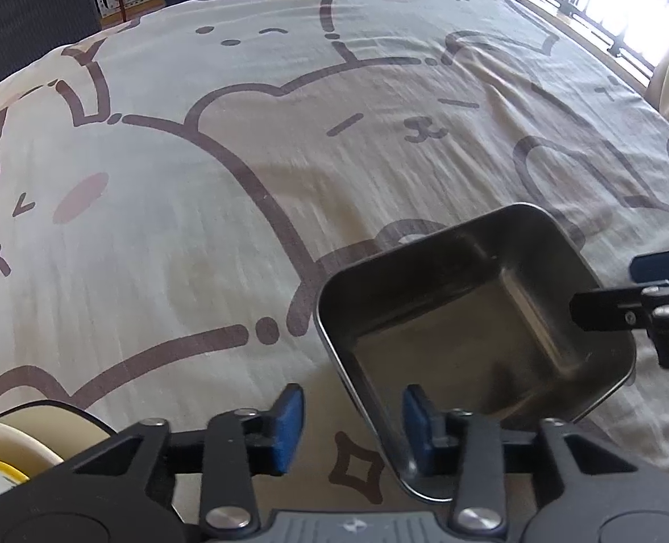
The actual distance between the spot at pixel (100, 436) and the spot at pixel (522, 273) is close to 0.23 m.
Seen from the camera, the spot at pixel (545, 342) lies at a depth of 0.21 m.
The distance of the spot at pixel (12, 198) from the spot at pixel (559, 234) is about 0.37 m.
